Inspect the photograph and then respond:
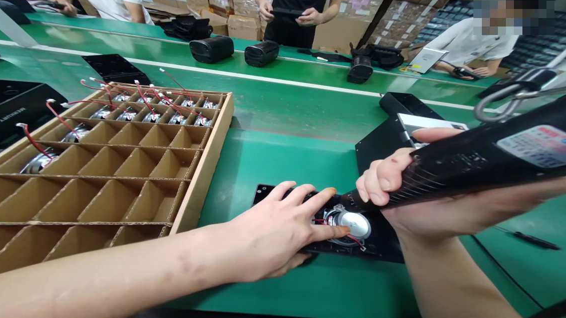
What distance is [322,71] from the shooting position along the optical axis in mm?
811

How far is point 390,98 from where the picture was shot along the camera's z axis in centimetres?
55.2

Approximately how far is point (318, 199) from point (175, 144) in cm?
27.1

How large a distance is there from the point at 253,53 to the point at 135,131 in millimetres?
675

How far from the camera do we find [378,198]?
0.142 m

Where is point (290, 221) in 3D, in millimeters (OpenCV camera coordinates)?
(8, 90, 176)

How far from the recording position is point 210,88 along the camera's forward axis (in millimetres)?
530

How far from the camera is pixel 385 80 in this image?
99.1 centimetres

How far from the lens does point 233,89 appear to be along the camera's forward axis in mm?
551

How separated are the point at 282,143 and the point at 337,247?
0.277 metres

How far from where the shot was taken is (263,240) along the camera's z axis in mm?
153

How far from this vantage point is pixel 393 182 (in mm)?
129

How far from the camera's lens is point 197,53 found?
2.046 feet

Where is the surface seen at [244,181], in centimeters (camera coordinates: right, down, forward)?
(-7.6, 5.7, 30.8)

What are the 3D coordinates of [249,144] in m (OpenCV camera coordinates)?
(-0.079, -0.046, 0.368)
